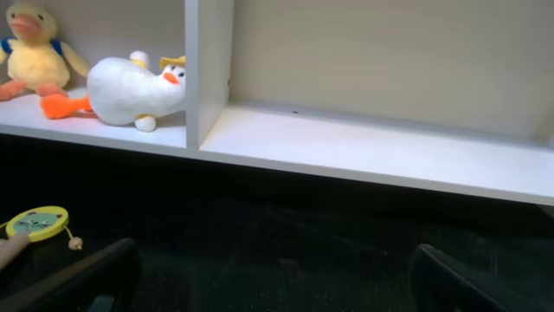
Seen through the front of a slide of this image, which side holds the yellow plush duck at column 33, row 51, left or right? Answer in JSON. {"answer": "left"}
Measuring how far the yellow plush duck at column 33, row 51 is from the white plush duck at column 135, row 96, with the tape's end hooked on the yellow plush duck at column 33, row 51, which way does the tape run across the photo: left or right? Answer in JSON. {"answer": "right"}
